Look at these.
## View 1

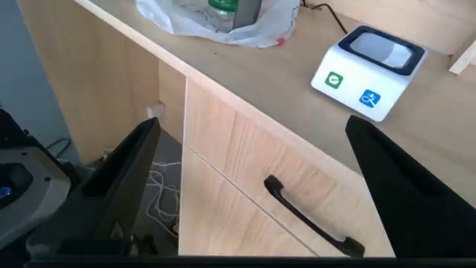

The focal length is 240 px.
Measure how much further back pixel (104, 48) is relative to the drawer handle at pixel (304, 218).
about 69.0 cm
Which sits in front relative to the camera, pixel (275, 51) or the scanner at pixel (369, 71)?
the scanner at pixel (369, 71)
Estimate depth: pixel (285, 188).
about 31.5 cm
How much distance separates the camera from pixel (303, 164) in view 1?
about 27.5 cm
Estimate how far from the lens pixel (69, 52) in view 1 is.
about 90.7 cm
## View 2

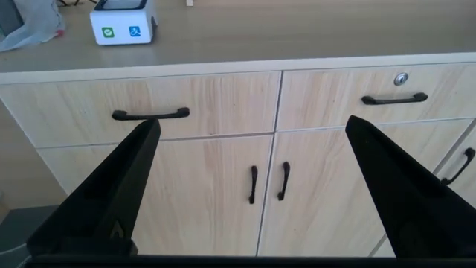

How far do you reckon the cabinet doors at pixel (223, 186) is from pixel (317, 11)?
about 53.4 cm
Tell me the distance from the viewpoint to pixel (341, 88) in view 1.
about 29.8 cm
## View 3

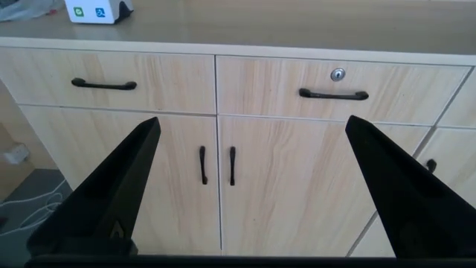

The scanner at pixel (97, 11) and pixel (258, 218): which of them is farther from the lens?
pixel (258, 218)
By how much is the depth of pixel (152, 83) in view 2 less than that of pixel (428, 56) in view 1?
9.4 cm
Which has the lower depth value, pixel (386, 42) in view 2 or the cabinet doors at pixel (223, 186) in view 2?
pixel (386, 42) in view 2
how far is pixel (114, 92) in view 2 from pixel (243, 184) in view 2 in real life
about 36.5 cm
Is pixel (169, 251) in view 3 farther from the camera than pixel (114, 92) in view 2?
yes
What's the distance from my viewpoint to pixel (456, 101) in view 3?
about 47.7 cm
